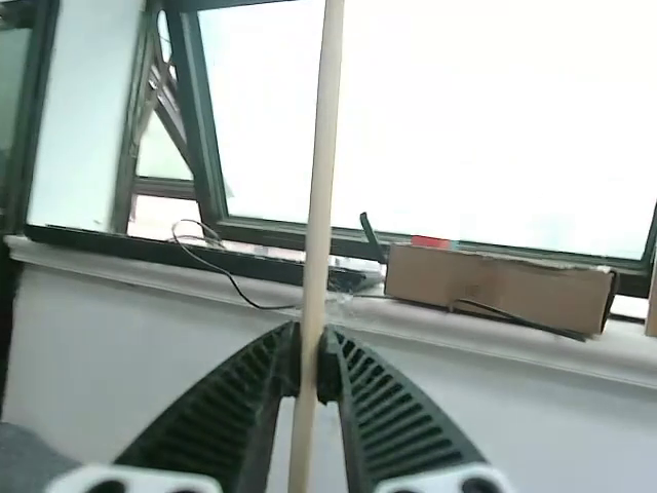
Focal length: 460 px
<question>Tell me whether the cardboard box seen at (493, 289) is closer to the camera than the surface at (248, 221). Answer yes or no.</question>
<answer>Yes.</answer>
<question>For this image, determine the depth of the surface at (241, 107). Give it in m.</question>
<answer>0.837 meters.</answer>
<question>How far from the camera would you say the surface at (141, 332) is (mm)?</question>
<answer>547 millimeters.</answer>
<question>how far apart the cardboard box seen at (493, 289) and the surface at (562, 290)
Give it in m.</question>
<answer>0.050 meters.</answer>
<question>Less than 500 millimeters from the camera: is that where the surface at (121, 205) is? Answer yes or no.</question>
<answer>No.</answer>
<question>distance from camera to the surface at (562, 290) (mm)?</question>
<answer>352 millimeters.</answer>
